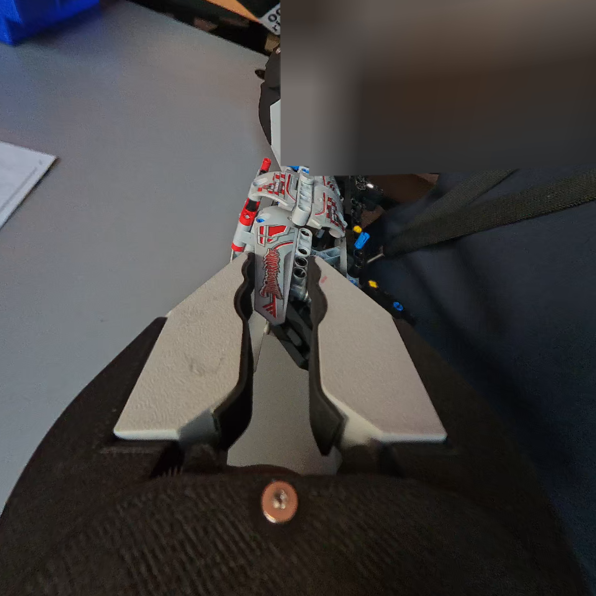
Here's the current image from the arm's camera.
measured distance the spot at pixel <223, 408> to the bench at <94, 126> = 30.6 cm
nearer the camera, the lego model at <285, 237> or the bench at <94, 126> = the lego model
farther from lens, the spot at pixel <201, 64> or the spot at pixel <12, 426> = the spot at pixel <201, 64>
the spot at pixel <95, 313> farther than the spot at pixel <223, 408> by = 10.7 cm
the spot at pixel <433, 265> distance from lens = 22.7 cm
Euclidean distance the lego model at <285, 237> to the spot at pixel <12, 426> = 15.1 cm
the spot at pixel <433, 265> distance from the spot at pixel <542, 259> = 6.6 cm
